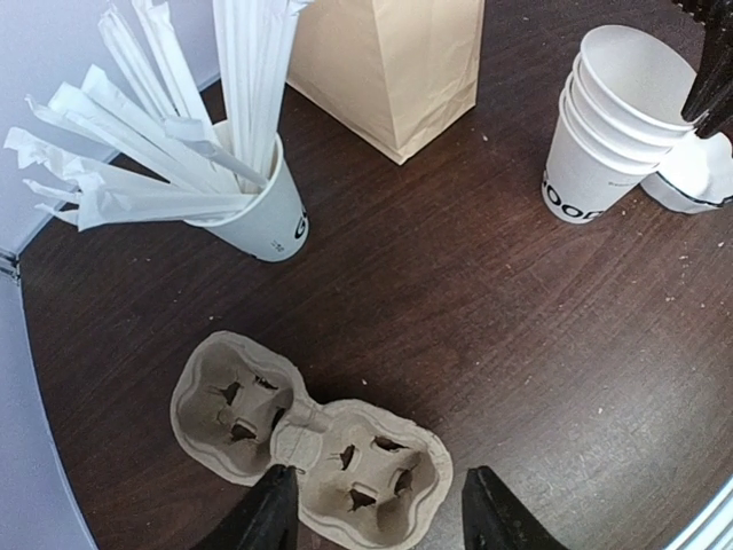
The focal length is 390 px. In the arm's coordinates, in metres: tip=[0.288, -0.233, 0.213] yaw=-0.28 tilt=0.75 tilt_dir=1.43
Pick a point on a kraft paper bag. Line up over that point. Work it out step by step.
Kraft paper bag: at (391, 65)
Where the gripper would land: (410, 440)
Error right in the picture ≈ -0.002 m
Error up in the picture ≈ 0.232 m
Picture right, in the arm's axes = (cos(yaw), sin(yaw)) = (cos(-0.28), sin(-0.28)) = (0.961, -0.276)
Picture up, in the arm's axes = (-sin(yaw), cos(yaw)) = (0.276, 0.961)
Move = error right × picture right + error up × picture up = -0.002 × (0.961, -0.276) + 0.232 × (0.276, 0.961) = (0.062, 0.224) m
Goal = tip + move = (0.288, -0.233) + (0.062, 0.224) = (0.350, -0.009) m
Distance to move = √(0.062² + 0.224²) = 0.232 m
Lined up to begin with (within 0.02 m)? 0.232 ≥ 0.02, so no
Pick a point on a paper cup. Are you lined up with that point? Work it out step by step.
Paper cup: at (270, 229)
Where the gripper would land: (410, 440)
Error right in the picture ≈ -0.098 m
Error up in the picture ≈ 0.145 m
Picture right, in the arm's axes = (cos(yaw), sin(yaw)) = (cos(-0.28), sin(-0.28)) = (0.961, -0.276)
Picture up, in the arm's axes = (-sin(yaw), cos(yaw)) = (0.276, 0.961)
Move = error right × picture right + error up × picture up = -0.098 × (0.961, -0.276) + 0.145 × (0.276, 0.961) = (-0.054, 0.166) m
Goal = tip + move = (0.288, -0.233) + (-0.054, 0.166) = (0.234, -0.067) m
Distance to move = √((-0.054)² + 0.166²) = 0.175 m
Lined up (within 0.02 m)? 0.175 ≥ 0.02, so no
